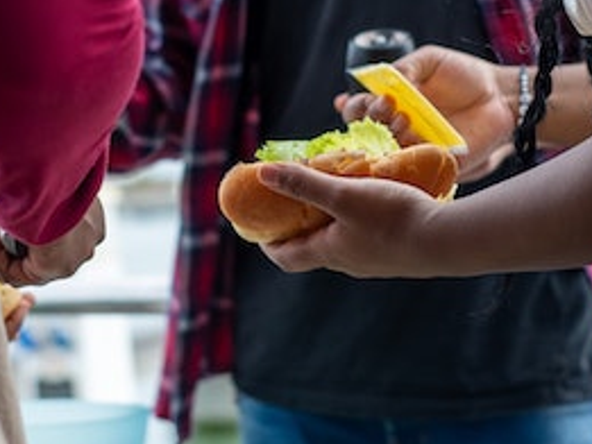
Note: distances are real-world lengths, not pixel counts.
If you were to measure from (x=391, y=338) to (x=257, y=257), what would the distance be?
244mm

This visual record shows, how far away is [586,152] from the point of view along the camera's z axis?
1.17 meters

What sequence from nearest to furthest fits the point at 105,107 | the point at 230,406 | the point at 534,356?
1. the point at 105,107
2. the point at 534,356
3. the point at 230,406

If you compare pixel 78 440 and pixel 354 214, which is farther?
pixel 78 440

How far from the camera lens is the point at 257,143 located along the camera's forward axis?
2527 millimetres

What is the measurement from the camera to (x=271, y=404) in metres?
2.45

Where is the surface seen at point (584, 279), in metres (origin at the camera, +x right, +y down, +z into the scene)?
(0.38, 0.08, 2.41)

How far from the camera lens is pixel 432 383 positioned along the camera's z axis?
2.35 meters

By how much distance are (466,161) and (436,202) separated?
52 cm

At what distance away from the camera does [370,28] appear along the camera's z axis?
242 centimetres

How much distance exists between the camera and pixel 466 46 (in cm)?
242

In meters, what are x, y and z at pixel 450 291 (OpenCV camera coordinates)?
(0.20, 0.09, 2.39)

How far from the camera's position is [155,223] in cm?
1152

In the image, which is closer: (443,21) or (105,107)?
(105,107)

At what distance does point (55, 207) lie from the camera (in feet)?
4.17

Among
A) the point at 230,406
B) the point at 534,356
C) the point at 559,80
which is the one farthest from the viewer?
the point at 230,406

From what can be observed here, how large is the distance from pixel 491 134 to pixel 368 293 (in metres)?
0.58

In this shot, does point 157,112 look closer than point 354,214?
No

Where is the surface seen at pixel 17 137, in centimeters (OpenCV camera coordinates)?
(-18, -5, 116)

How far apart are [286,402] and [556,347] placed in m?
0.36

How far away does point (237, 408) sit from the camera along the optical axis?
8.77 feet

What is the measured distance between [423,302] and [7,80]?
1318mm

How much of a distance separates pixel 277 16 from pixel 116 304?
1.02 meters
